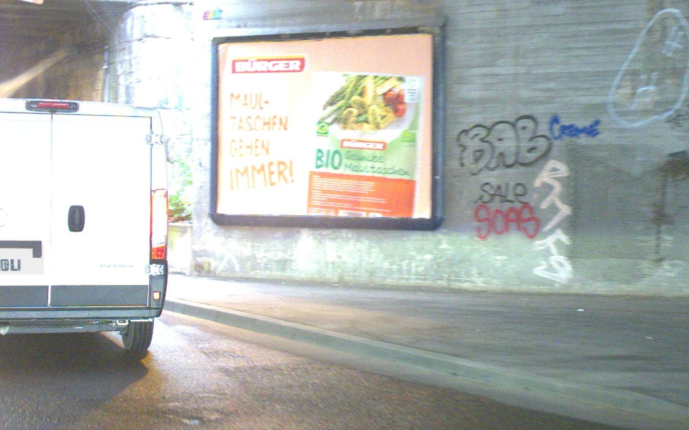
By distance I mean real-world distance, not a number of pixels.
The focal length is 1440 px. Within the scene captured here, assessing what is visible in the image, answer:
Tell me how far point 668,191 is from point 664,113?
3.24 feet

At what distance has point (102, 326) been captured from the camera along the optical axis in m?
11.8

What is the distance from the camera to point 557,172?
18997 millimetres

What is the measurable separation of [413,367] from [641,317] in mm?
4423

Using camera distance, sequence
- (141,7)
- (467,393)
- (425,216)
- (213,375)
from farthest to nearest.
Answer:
(141,7) → (425,216) → (213,375) → (467,393)

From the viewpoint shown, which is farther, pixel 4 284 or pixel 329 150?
pixel 329 150

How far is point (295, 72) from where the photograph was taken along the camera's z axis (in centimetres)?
2096

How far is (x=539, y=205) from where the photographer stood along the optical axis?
62.8 ft

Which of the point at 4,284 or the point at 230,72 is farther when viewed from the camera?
the point at 230,72

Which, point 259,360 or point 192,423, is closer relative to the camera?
point 192,423

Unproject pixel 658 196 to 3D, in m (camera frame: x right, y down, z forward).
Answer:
(3.99, -0.23, 18.33)

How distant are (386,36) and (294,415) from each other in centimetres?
1113

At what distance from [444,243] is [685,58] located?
414 cm

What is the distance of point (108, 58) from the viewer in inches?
1050

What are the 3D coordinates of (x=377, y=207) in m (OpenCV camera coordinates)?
(0.46, -0.11, 20.36)

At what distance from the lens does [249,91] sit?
21.4 meters

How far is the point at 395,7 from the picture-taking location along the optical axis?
66.4ft

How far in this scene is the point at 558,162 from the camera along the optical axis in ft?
62.3

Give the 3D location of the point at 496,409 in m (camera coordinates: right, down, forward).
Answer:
(1.06, 1.35, 10.11)

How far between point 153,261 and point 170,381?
1.05 m

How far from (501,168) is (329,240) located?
2.88 m

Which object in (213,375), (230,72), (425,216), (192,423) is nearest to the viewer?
(192,423)

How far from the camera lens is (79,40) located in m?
28.3
